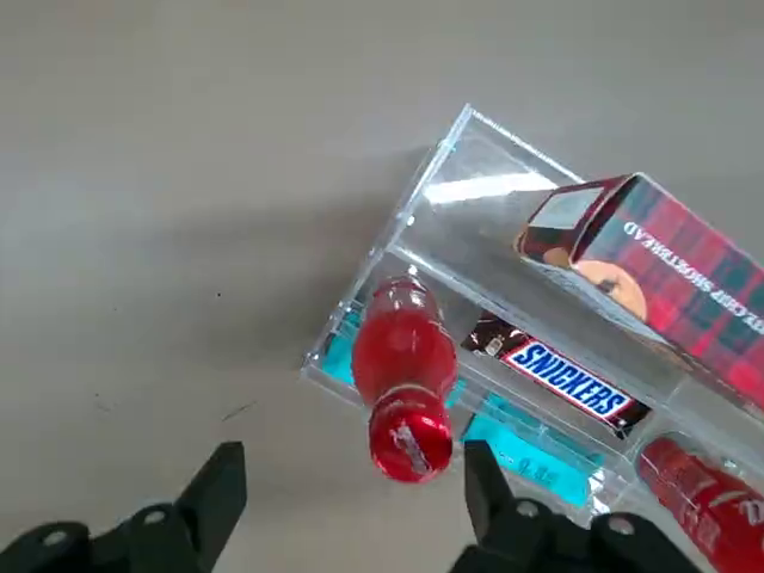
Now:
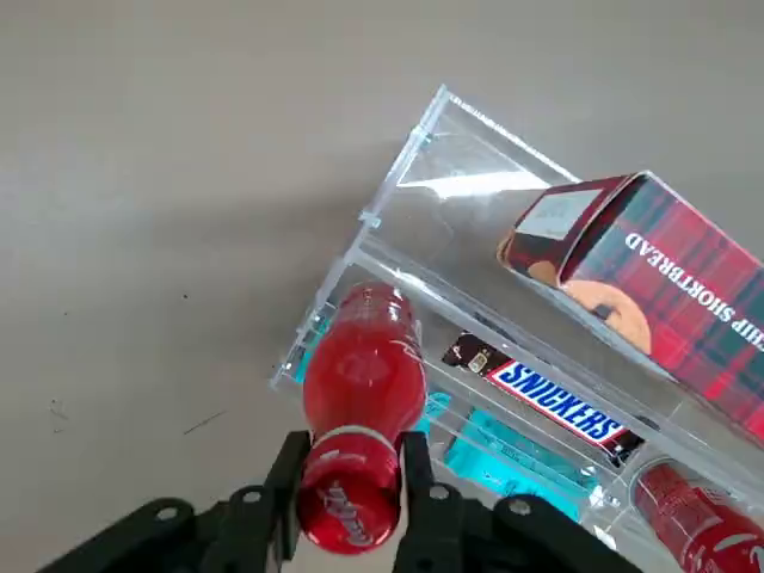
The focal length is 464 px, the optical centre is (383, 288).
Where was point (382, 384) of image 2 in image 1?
[424, 355]
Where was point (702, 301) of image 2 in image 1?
[687, 275]
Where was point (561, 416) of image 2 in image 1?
[570, 393]
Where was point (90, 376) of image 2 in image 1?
[130, 371]
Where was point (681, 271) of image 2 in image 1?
[668, 252]
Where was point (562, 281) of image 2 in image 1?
[574, 261]
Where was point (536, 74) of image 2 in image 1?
[539, 84]
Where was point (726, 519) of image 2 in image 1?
[719, 481]
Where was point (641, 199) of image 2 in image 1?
[635, 195]
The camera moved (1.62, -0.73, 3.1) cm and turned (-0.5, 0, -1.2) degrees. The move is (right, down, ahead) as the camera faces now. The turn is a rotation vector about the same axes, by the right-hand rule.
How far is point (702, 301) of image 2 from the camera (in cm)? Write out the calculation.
In image 1: (687, 275)
Lens distortion: small
With the camera's turn undone = (687, 275) rotated by (0.5, 0, 1.2) degrees = (687, 277)
Shift in y = 277 - 301 = -24 px
Pixels from centre = 277 - 288 = -11 px
Depth = (focal length * move down - pixels from centre * move ahead) / shift = (464 * (-0.73) - (-11) * 3.1) / (-24) = (-338.72 - (-34.1)) / (-24) = -304.62 / (-24) = 12.7 cm
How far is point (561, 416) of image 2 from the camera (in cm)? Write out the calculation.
In image 1: (570, 393)
Lens distortion: small
With the camera's turn undone = (570, 393) rotated by (0.5, 0, 1.2) degrees = (567, 393)
Shift in y = 393 - 416 = -23 px
Pixels from centre = 393 - 288 = 105 px
Depth = (focal length * move down - pixels from centre * move ahead) / shift = (464 * (-0.73) - 105 * 3.1) / (-23) = (-338.72 - 325.5) / (-23) = -664.22 / (-23) = 28.9 cm
